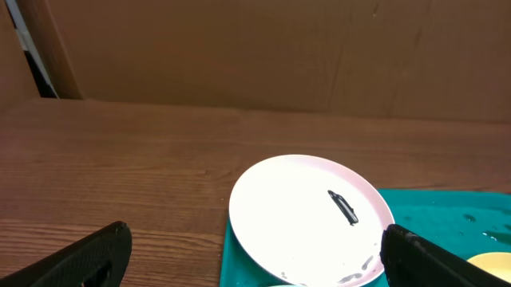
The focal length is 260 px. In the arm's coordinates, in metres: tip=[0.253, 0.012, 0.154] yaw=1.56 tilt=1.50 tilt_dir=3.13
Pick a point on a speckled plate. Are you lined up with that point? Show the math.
Speckled plate: at (311, 215)
Going straight down, the gripper lands: below the picture
Offset right in the picture ≈ 0.076 m
Offset up in the picture ≈ 0.163 m
Picture right, in the arm's axes = (cos(yaw), sin(yaw)) = (cos(1.56), sin(1.56)) = (0.011, 1.000)
Picture up, in the arm's axes = (-sin(yaw), cos(yaw)) = (-1.000, 0.011)
Move = offset right · picture right + offset up · picture up = 0.076 · (0.011, 1.000) + 0.163 · (-1.000, 0.011) = (-0.162, 0.078) m
New position = tip + move = (0.253, 0.012) + (-0.162, 0.078) = (0.091, 0.090) m
Length of the move = √((-0.162)² + 0.078²) = 0.180 m
Lined up (within 0.02 m)? 0.180 ≥ 0.02, so no
